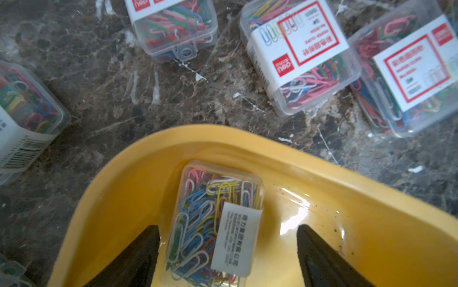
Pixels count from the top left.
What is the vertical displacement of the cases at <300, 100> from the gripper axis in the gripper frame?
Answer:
up by 65 millimeters
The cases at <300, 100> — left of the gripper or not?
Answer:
no
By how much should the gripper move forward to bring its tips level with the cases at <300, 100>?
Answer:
38 millimeters
